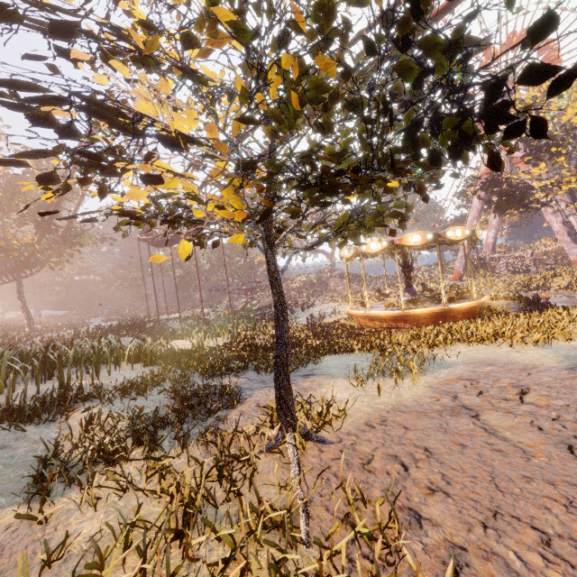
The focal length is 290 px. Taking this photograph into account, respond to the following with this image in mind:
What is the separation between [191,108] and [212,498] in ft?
12.0

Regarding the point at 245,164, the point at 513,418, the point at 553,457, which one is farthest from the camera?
the point at 513,418

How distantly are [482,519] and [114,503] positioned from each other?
3488 mm

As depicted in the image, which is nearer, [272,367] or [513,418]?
[513,418]

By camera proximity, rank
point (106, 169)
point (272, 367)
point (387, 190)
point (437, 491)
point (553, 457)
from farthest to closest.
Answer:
point (272, 367) > point (553, 457) > point (437, 491) > point (387, 190) > point (106, 169)

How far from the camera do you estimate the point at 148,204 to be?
160 inches

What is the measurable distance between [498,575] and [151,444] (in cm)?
384

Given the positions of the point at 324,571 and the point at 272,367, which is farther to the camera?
the point at 272,367

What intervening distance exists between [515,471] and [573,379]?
317 centimetres

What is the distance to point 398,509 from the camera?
2.73 metres

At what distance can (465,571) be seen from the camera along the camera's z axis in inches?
83.0

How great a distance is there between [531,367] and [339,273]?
61.1 meters

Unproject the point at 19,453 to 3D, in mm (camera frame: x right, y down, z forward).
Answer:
(-3667, 2242, 3932)

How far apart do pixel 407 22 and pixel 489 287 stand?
4077 centimetres

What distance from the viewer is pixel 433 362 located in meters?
6.69

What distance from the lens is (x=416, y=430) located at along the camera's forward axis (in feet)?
13.3

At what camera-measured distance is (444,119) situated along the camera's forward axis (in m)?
2.24

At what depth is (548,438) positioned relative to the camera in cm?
351

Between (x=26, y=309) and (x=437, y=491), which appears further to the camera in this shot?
(x=26, y=309)

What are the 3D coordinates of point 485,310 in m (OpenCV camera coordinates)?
(10.58, 1.19, 15.49)

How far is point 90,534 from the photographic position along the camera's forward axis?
2.57 meters

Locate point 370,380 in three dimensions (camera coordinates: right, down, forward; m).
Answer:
(1.74, 1.96, 6.16)

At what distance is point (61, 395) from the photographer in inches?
234
